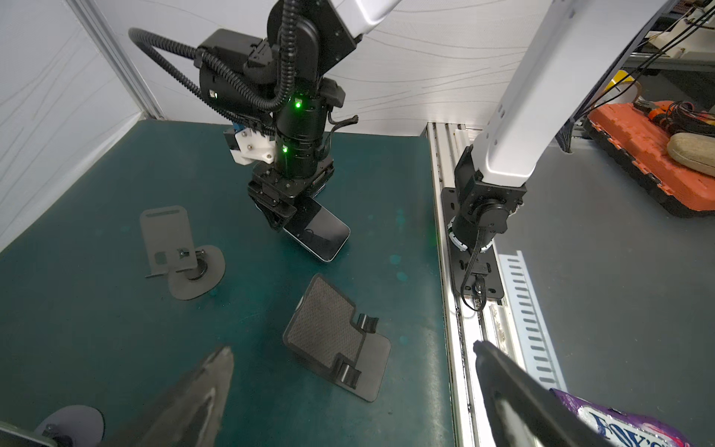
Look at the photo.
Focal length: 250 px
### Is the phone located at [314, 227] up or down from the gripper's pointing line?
down

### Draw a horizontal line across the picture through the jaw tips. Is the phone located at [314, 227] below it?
no

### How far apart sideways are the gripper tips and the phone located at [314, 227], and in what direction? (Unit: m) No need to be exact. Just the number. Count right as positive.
-0.06

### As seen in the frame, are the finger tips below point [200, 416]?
no

